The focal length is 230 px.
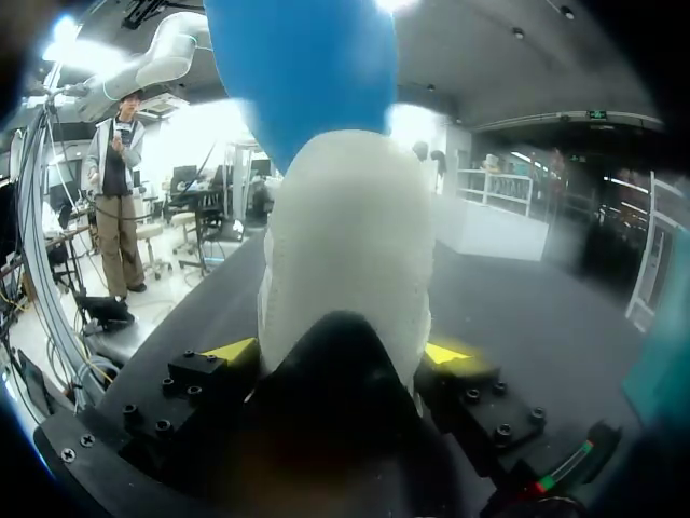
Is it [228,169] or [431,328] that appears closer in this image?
[431,328]

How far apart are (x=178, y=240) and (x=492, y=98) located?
19.854ft

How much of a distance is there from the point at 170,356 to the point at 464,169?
534.9 centimetres

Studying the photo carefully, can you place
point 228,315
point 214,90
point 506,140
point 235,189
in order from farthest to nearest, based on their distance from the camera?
point 506,140
point 214,90
point 235,189
point 228,315

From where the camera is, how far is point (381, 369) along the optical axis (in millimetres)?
70

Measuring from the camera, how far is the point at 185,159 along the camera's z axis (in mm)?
3739

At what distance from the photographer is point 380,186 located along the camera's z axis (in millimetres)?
72

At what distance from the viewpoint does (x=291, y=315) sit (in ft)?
0.251

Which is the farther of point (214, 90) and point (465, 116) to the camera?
point (465, 116)

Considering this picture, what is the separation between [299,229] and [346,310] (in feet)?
0.100

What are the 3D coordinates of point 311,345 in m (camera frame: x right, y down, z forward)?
(-0.009, 0.028, 0.072)

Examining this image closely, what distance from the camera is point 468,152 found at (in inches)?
165.00

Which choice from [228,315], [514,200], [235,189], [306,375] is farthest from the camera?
[514,200]

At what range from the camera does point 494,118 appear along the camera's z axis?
307.4 cm

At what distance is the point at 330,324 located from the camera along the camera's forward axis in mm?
72

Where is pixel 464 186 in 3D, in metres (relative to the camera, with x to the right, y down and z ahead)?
(2.747, -1.659, 4.248)

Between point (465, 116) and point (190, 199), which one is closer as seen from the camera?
point (190, 199)

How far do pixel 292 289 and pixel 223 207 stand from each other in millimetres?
2290

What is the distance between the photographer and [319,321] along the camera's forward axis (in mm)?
74

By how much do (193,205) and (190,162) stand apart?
10.262ft

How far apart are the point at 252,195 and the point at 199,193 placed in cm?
181.3

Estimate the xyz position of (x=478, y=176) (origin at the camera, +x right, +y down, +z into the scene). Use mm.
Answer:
(2785, -1706, 3697)

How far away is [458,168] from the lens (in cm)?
431.7
